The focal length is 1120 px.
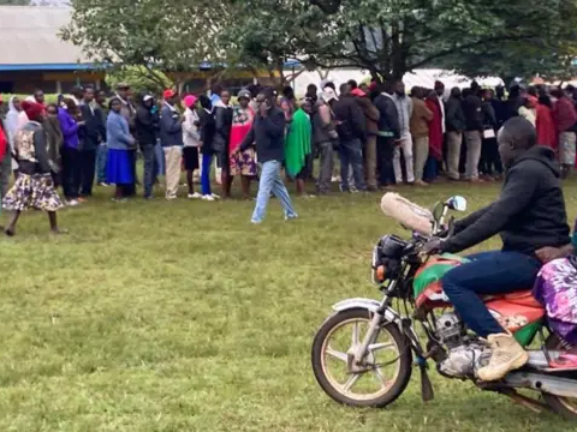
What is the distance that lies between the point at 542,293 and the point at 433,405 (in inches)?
42.8

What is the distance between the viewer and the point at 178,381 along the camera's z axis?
7241 mm

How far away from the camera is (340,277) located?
10813 mm

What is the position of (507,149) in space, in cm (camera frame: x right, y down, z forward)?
(120, -37, 610)

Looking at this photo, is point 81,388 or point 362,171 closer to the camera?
point 81,388

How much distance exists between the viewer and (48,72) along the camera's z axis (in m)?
39.3

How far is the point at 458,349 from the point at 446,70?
29.1 metres

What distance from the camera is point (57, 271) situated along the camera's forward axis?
11443mm

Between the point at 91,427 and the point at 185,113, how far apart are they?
1227 cm

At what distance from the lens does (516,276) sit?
5.90m

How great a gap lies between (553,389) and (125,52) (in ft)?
70.5

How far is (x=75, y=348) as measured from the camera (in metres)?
8.19

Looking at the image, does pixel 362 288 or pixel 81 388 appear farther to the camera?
pixel 362 288

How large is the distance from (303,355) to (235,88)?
3105cm

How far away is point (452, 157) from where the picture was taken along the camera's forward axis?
2051 centimetres

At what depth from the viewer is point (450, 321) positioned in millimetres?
6149

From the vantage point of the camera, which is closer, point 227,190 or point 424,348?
point 424,348

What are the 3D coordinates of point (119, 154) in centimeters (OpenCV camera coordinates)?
(-264, -97, 1752)

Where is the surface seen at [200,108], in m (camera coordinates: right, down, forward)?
(-1.45, -1.76, 18.37)

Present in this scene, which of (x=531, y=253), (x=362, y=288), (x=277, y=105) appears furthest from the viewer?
(x=277, y=105)

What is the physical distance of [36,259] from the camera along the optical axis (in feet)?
40.0

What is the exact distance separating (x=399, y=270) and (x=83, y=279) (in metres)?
5.51

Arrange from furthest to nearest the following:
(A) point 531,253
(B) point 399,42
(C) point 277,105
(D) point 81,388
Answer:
(B) point 399,42
(C) point 277,105
(D) point 81,388
(A) point 531,253
